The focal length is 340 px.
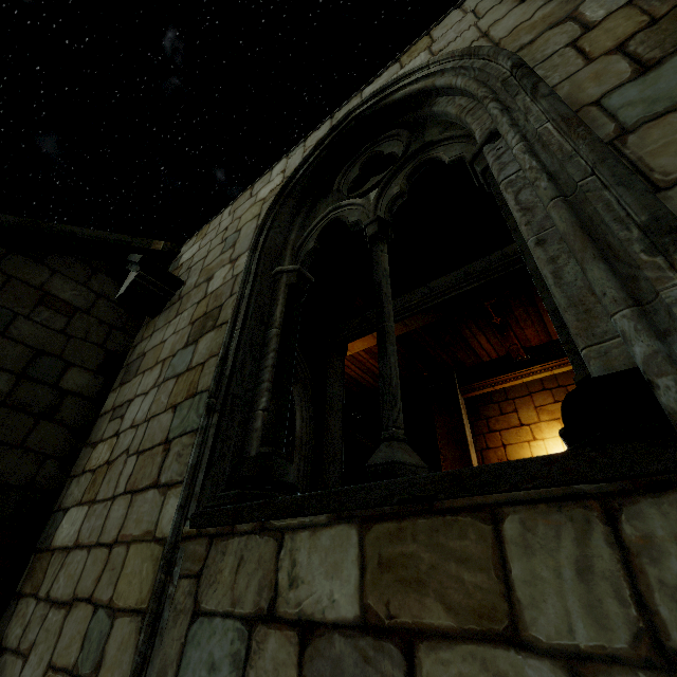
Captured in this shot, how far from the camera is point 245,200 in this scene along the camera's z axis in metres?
4.95

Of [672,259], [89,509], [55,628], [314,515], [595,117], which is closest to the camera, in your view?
[672,259]

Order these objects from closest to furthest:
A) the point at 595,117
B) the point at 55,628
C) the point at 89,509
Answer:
1. the point at 595,117
2. the point at 55,628
3. the point at 89,509

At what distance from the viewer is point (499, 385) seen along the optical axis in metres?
8.27

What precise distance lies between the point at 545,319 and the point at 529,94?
6323 millimetres

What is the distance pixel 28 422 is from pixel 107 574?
234 cm

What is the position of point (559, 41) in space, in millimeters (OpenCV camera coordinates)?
(1396, -1878, 2143)

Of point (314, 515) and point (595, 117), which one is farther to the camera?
point (595, 117)

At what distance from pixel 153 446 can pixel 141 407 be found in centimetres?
82

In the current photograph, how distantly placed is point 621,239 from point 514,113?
133cm

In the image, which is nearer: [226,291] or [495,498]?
[495,498]

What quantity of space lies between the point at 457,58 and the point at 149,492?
4.30 meters

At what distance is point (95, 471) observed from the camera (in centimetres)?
344

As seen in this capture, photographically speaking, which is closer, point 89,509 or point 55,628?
point 55,628

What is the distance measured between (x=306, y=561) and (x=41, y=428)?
3920 mm

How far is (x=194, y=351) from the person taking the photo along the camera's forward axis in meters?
3.37

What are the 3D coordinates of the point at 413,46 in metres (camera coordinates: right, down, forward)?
(0.83, -3.24, 3.75)

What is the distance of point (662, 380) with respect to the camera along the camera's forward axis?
102 cm

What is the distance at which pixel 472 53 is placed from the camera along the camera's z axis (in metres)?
2.70

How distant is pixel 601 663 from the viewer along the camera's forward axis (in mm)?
821

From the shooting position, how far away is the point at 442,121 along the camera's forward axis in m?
3.07

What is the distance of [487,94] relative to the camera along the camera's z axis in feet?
7.76

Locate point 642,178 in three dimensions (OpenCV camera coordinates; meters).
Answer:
(1.22, -0.64, 1.36)
